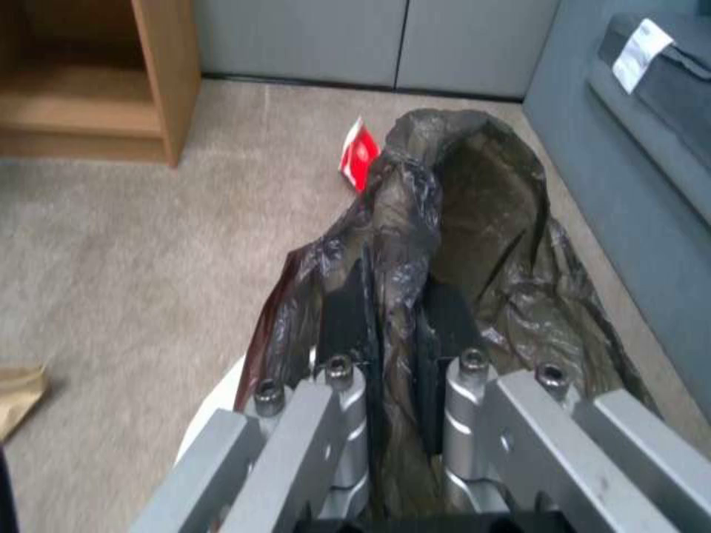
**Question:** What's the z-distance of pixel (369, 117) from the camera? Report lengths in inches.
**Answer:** ~41.7 inches

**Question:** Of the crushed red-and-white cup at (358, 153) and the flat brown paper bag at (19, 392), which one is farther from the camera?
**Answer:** the crushed red-and-white cup

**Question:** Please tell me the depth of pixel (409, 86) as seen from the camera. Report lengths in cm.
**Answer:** ~115.0 centimetres

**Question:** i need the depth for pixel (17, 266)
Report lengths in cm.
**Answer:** ~63.9 centimetres

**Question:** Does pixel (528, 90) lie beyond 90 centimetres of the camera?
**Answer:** yes

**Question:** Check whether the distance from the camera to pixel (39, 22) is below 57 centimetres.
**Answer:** no

